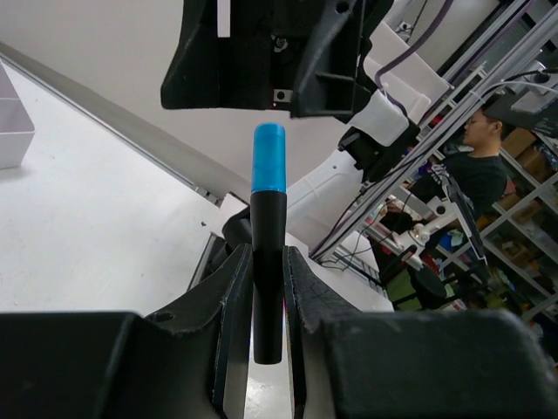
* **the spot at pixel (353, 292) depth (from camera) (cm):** 94.4
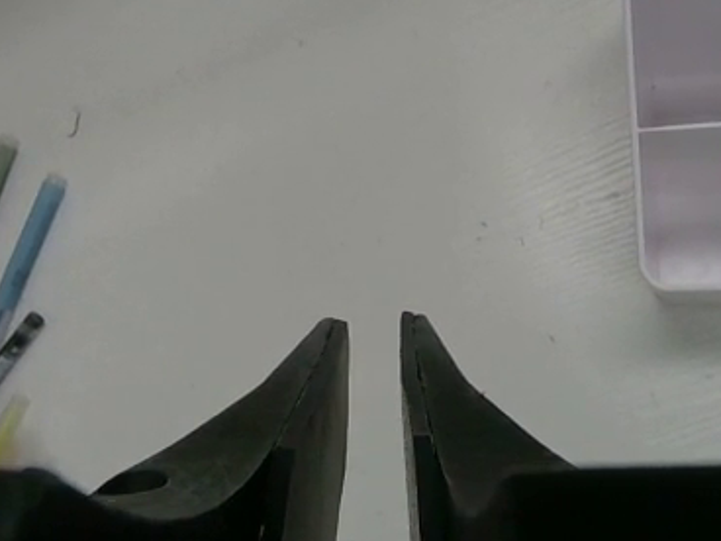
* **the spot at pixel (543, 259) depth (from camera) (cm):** 33.4
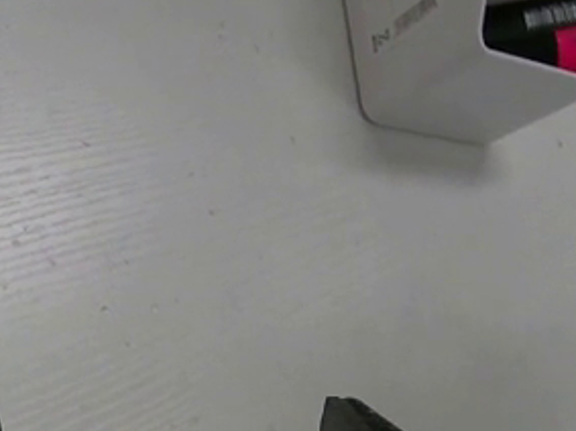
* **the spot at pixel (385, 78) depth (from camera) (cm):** 38.1
